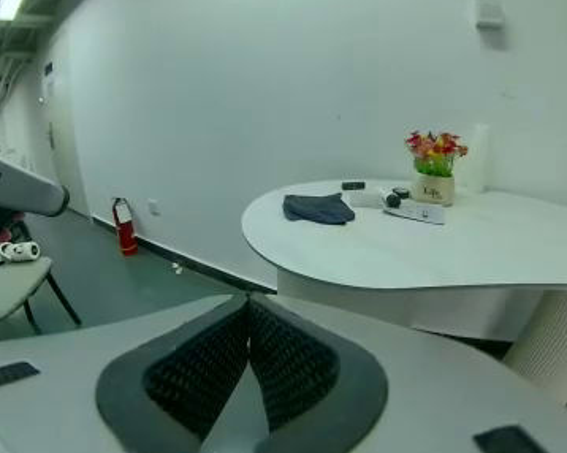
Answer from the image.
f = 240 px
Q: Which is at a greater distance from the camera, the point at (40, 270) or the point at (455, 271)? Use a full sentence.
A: Seen from the camera, of the point at (40, 270) and the point at (455, 271) the further one is the point at (40, 270).
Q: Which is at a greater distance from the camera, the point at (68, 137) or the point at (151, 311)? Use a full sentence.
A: Seen from the camera, of the point at (68, 137) and the point at (151, 311) the further one is the point at (68, 137).
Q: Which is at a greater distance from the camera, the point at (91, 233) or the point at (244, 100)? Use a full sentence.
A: Seen from the camera, of the point at (91, 233) and the point at (244, 100) the further one is the point at (91, 233).
